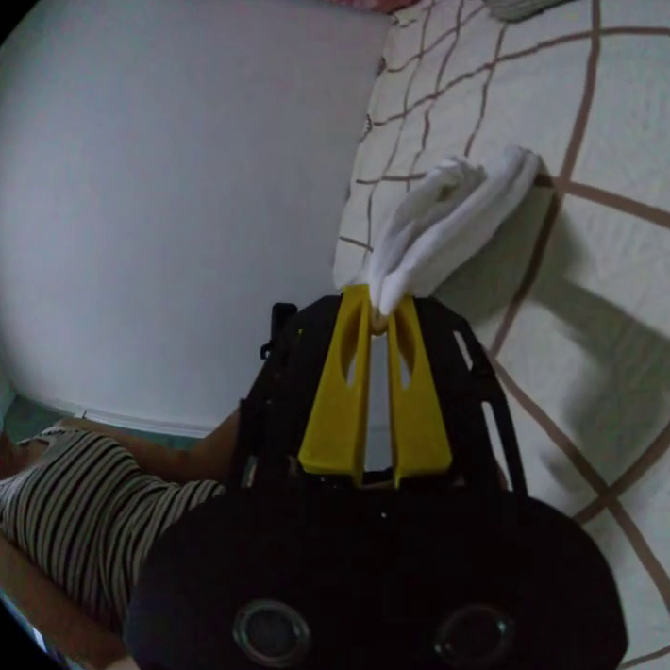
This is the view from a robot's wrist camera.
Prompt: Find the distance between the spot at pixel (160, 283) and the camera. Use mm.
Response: approx. 1205mm

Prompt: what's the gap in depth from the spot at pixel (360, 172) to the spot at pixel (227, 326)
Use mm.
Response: approx. 406mm

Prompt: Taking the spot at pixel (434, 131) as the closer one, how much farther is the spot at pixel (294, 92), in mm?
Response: approx. 334mm

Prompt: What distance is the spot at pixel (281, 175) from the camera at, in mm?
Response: approx. 1044mm

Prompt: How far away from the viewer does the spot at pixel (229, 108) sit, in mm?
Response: approx. 840mm

